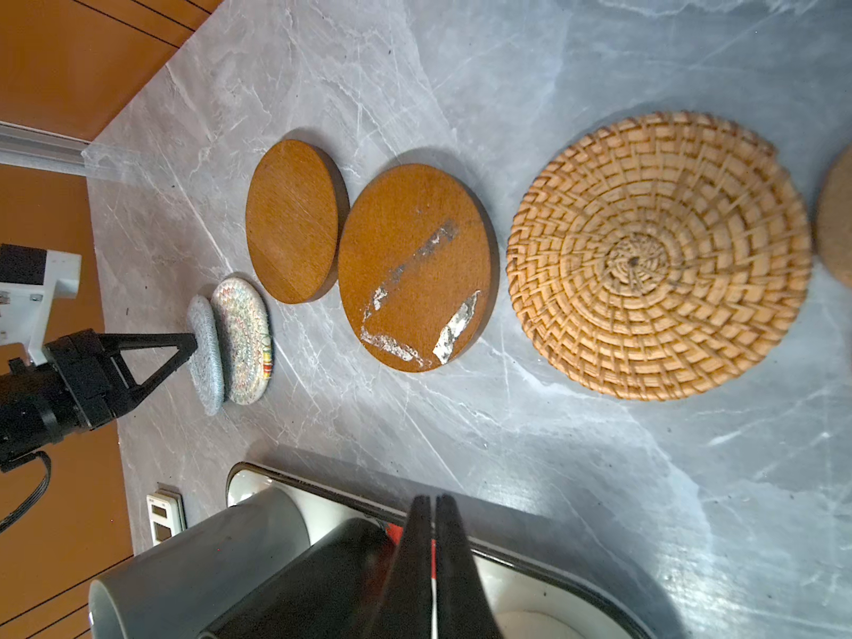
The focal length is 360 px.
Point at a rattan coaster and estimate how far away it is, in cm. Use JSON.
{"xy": [658, 243], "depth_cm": 14.1}
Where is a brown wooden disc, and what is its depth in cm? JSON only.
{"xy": [417, 243], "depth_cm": 19.7}
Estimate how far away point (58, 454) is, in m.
0.54
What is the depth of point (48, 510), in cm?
52.9
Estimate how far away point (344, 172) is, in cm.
24.1
